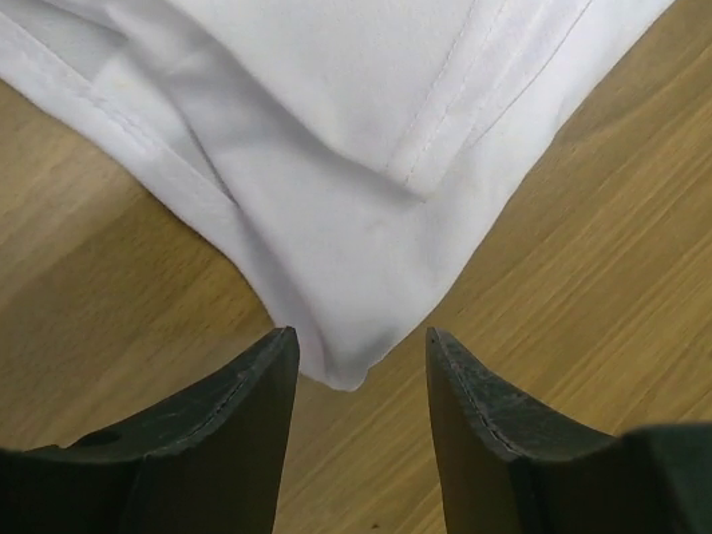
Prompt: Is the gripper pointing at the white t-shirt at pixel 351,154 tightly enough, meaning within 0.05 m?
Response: yes

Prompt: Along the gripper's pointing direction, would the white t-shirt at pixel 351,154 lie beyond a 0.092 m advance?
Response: no

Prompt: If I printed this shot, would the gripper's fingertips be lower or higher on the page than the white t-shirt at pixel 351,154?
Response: lower

